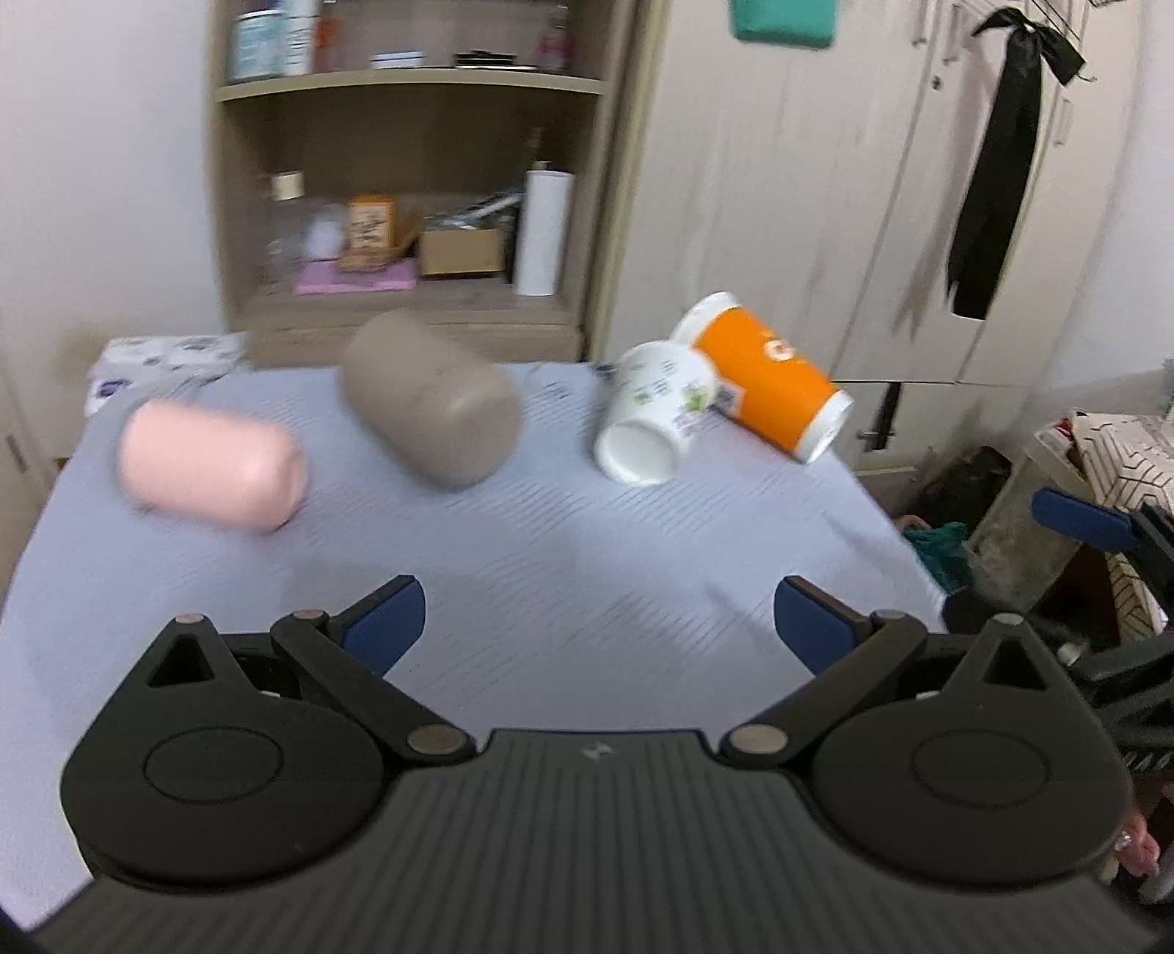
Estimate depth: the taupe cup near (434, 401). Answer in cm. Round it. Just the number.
27

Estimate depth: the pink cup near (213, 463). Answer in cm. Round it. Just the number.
23

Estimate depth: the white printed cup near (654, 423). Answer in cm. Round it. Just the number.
31

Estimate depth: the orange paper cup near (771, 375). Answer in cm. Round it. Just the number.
38

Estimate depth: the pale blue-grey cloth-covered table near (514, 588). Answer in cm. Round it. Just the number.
26

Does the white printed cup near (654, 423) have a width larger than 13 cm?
no

